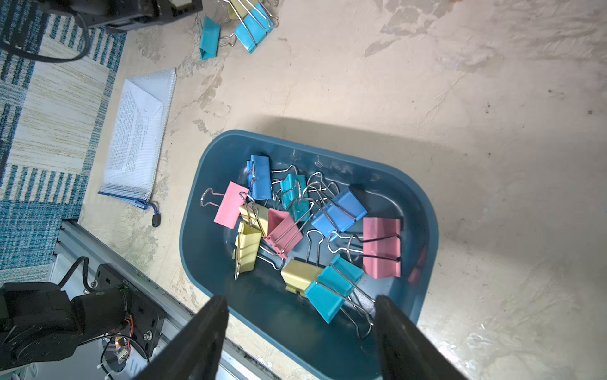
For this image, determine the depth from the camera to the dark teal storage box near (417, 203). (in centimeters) 16.1 centimeters
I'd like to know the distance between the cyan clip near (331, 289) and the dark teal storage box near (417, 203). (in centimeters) 10.5 centimeters
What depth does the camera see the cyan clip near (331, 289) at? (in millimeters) 201 millimeters
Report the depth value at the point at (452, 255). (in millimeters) 194 millimeters
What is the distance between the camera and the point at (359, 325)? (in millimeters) 215 millimeters
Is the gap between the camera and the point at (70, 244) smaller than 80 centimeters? Yes
